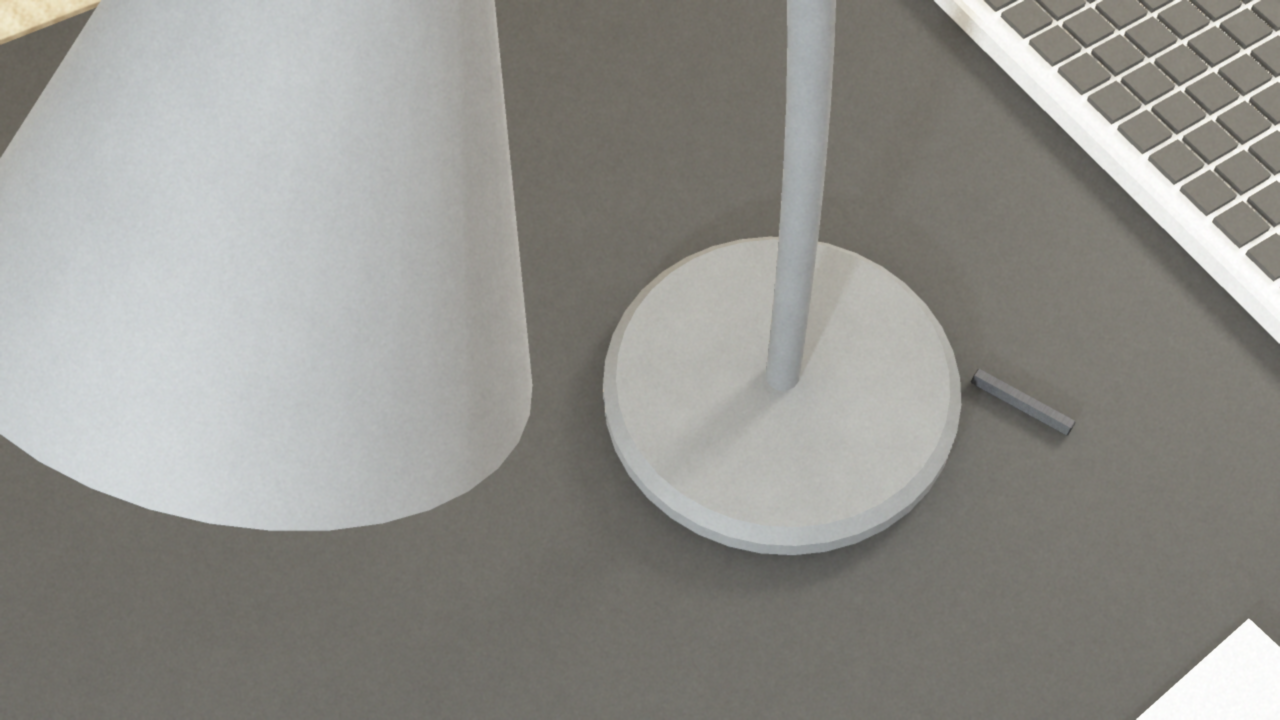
| measured depth of point (1235, 715) | 55.3 cm |
| measured depth of point (695, 341) | 61.9 cm |
| measured depth of point (427, 244) | 25.1 cm |
